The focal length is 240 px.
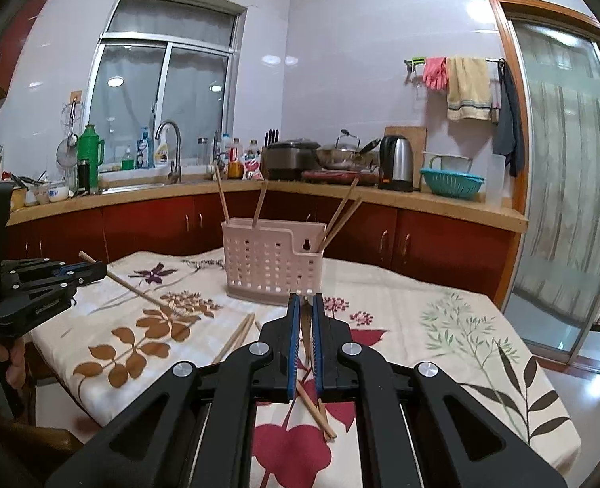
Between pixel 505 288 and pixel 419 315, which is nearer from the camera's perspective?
pixel 419 315

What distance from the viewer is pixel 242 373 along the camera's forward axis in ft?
0.22

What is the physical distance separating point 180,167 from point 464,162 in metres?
1.48

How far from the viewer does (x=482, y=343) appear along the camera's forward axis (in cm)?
30.1

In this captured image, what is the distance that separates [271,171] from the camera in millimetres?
1325

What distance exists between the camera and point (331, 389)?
0.216 feet

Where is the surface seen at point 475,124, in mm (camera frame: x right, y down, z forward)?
(858, -587, 864)

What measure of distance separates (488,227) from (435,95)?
88.7cm

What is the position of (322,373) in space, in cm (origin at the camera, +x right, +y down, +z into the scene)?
(0.7, 4.3, 7.2)

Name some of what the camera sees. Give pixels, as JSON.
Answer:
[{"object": "thin tapered chopstick", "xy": [305, 325]}]

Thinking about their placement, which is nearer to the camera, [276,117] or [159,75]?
[159,75]

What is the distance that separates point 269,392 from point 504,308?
5.129ft

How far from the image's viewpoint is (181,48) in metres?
1.20

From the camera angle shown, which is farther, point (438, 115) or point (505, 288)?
point (438, 115)

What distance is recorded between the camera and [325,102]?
1.50m

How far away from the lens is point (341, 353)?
78mm

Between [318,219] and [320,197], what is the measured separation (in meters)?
0.09

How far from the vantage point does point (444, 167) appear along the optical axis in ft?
2.95
